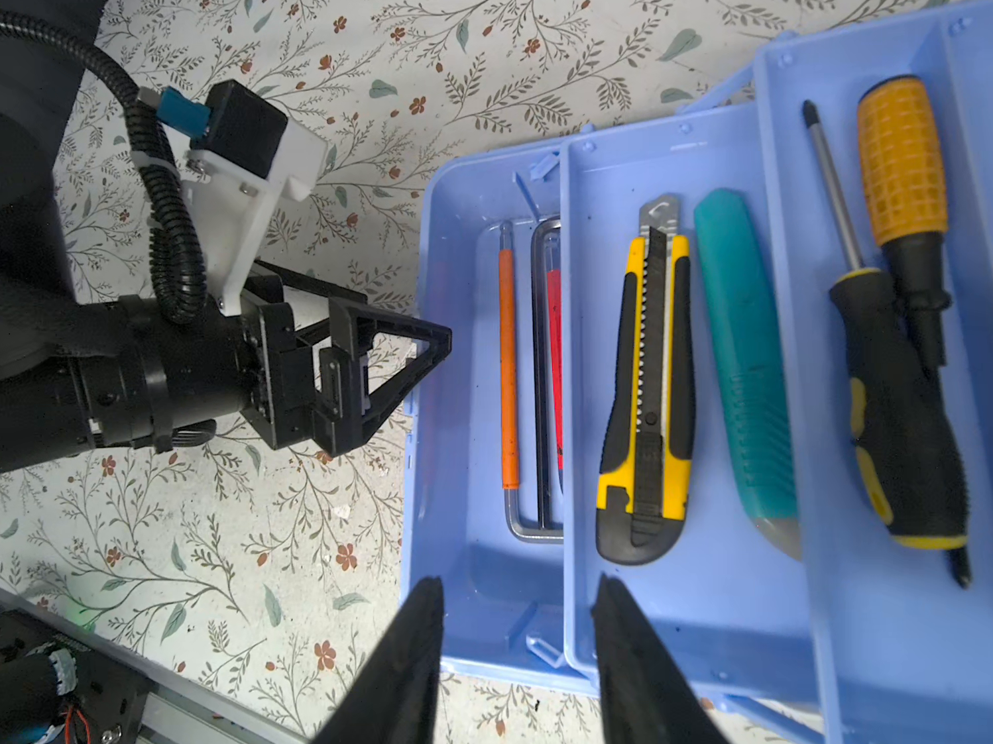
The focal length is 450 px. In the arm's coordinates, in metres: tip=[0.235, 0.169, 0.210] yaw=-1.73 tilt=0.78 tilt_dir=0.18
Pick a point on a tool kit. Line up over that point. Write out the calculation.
Tool kit: pixel (805, 491)
Where the gripper would land: (594, 534)
Gap right in the picture ≈ 0.075 m
Gap up in the picture ≈ 0.019 m
Picture right, in the arm's axes = (cos(yaw), sin(yaw)) = (cos(-1.73), sin(-1.73)) = (-0.159, -0.987)
Picture up, in the arm's axes = (-sin(yaw), cos(yaw)) = (0.987, -0.159)
Move = gap right × picture right + gap up × picture up = 0.075 × (-0.159, -0.987) + 0.019 × (0.987, -0.159) = (0.007, -0.077) m
New position = tip + move = (0.235, 0.169) + (0.007, -0.077) = (0.242, 0.092) m
Distance to move = √(0.007² + (-0.077)²) = 0.077 m
Lined up already (within 0.02 m)? 0.077 ≥ 0.02, so no
